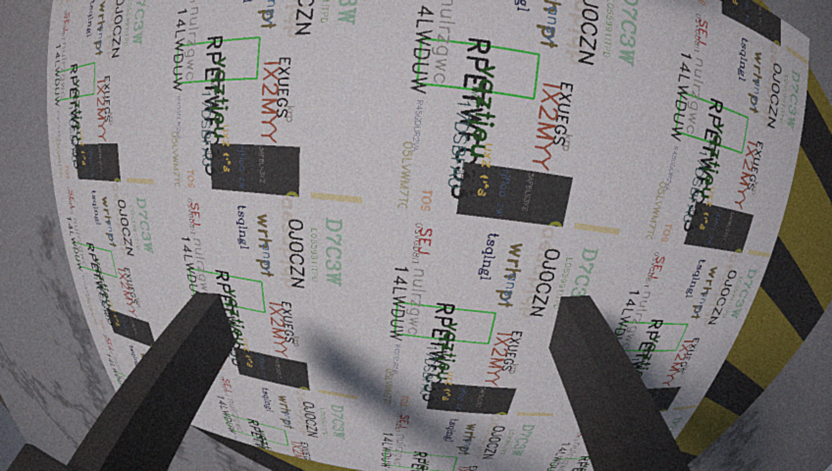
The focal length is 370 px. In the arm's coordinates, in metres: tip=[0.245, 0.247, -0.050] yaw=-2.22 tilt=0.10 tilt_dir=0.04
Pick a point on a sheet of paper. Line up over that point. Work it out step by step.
Sheet of paper: pixel (422, 204)
Where the gripper would land: (392, 296)
Gap right in the image ≈ 0.008 m
Gap up in the image ≈ 0.029 m
Image right, in the arm's axes = (cos(yaw), sin(yaw)) = (cos(-2.22), sin(-2.22)) = (-0.605, -0.797)
Image up, in the arm's axes = (-sin(yaw), cos(yaw)) = (0.797, -0.605)
Move = gap right · image right + gap up · image up = 0.008 · (-0.605, -0.797) + 0.029 · (0.797, -0.605) = (0.018, -0.024) m
New position = tip + move = (0.245, 0.247) + (0.018, -0.024) = (0.263, 0.223) m
Length of the move = √(0.018² + (-0.024)²) = 0.030 m
Lined up to begin with (within 0.02 m)? 0.030 ≥ 0.02, so no
